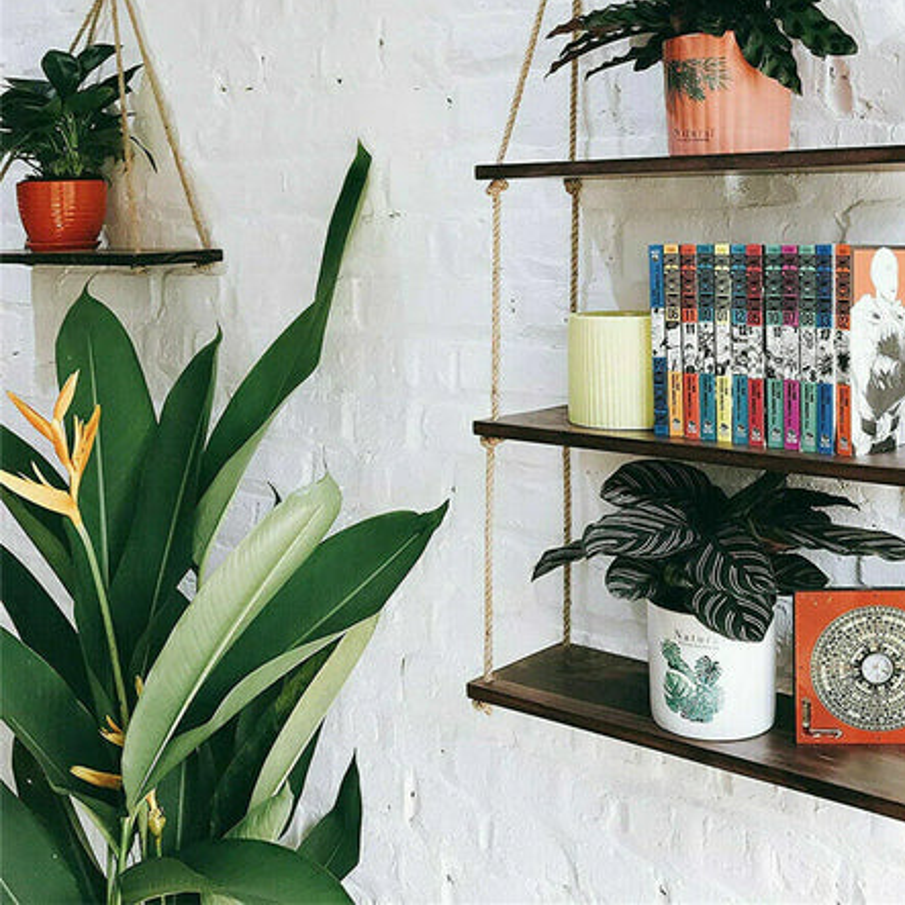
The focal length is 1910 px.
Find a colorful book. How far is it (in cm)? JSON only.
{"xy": [826, 352], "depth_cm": 157.6}
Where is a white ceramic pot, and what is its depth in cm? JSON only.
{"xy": [707, 679], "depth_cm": 166.3}
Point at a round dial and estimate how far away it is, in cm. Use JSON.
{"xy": [873, 669], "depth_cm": 163.8}
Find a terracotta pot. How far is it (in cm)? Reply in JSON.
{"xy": [722, 99], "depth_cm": 161.3}
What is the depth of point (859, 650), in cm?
164.5
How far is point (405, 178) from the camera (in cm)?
206.6
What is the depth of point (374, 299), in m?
2.113
